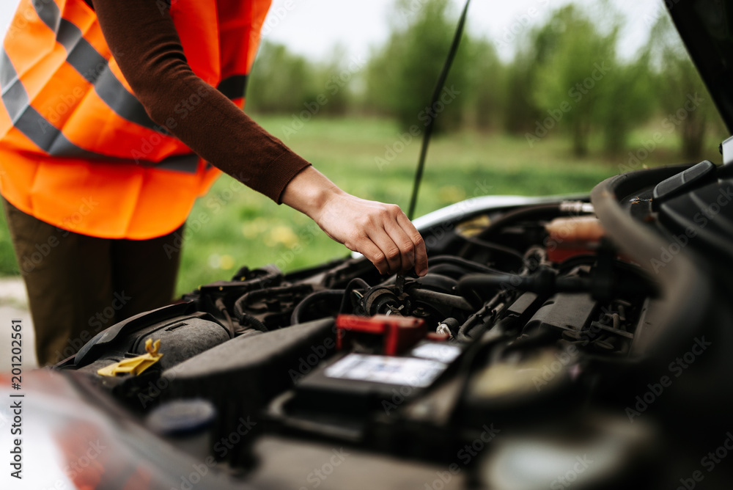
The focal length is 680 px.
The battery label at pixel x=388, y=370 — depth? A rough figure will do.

0.72 meters

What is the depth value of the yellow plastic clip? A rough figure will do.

0.85 meters

